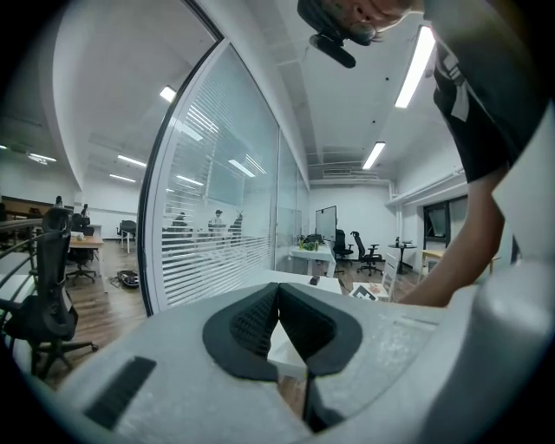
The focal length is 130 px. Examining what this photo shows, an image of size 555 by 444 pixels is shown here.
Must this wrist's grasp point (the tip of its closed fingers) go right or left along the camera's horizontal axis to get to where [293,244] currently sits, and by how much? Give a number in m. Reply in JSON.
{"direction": "right", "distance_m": 0.260}

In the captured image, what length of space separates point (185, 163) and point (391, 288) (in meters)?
2.094

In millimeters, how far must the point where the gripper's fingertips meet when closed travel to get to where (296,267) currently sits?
2474

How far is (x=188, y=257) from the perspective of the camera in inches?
18.82

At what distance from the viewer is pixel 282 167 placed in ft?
5.188

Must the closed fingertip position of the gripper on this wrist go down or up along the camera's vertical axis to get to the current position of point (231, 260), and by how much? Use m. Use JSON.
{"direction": "down", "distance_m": 0.195}

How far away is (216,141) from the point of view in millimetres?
596

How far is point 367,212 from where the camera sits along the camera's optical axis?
160.10 inches

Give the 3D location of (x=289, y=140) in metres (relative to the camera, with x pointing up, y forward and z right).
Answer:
(1.219, 1.845, 0.178)

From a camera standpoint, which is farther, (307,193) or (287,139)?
(307,193)

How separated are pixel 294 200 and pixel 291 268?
1.154 meters

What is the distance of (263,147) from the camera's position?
1.104 meters

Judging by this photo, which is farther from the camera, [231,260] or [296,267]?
[296,267]

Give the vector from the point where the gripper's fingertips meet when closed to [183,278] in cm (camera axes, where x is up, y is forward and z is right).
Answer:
(-18.8, 33.1, -39.2)

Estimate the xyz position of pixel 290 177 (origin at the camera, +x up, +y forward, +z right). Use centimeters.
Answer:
(64.9, 194.5, 19.0)

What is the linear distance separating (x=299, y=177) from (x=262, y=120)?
177.8 centimetres

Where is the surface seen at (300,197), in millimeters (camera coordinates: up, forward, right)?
(494, 2831, 501)

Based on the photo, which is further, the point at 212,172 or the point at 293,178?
the point at 293,178

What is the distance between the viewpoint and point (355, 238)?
3.299 metres

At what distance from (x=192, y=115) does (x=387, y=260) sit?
7.435 feet

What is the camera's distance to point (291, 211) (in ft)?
6.775

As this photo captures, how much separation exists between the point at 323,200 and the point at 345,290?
321.1 cm

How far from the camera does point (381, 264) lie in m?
3.341

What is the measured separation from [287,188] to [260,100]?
3.687ft

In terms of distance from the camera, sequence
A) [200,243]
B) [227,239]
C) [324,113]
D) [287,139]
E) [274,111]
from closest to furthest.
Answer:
[200,243], [227,239], [274,111], [287,139], [324,113]

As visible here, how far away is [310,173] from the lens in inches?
172.86

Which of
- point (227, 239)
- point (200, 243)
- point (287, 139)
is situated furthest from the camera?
point (287, 139)
